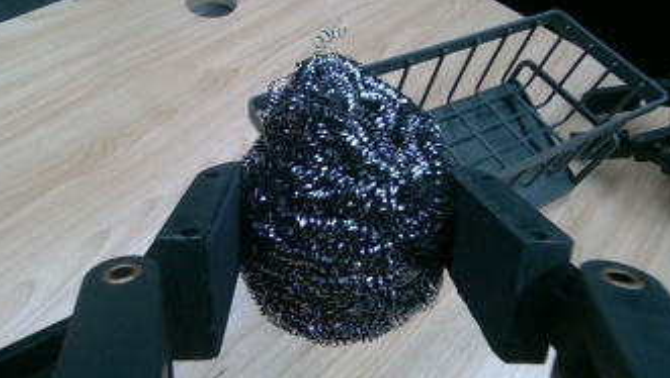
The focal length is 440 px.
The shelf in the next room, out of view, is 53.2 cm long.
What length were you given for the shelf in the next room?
The shelf in the next room is 53.2 cm long.
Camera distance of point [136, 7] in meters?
0.393 m
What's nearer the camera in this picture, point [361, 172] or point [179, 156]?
Point [361, 172]
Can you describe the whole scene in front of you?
My gripper's two dark jaws are holding a shiny metal scouring ball above a light wood-grain surface. Behind it is a dark wire basket, with other dark equipment at the right edge.
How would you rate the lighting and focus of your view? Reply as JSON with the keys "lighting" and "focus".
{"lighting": "adequate", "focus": "slightly soft"}
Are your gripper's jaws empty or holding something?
Holding something
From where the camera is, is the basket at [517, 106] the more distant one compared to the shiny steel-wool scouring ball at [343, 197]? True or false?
True
